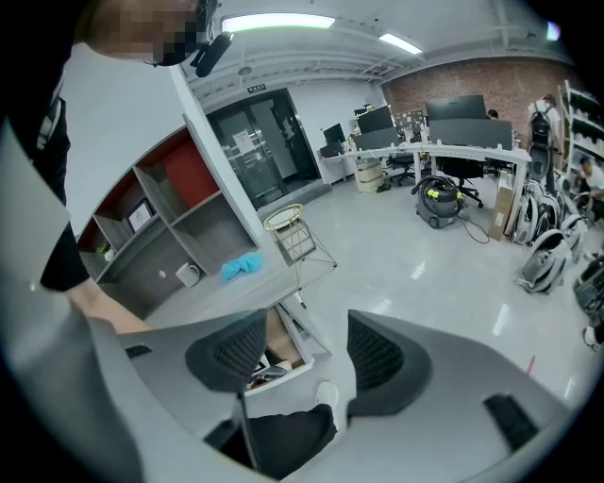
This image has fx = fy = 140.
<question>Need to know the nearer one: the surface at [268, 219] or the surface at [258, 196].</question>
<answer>The surface at [268, 219]</answer>
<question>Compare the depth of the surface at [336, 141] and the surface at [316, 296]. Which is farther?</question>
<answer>The surface at [336, 141]</answer>
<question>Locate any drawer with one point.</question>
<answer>[278, 341]</answer>
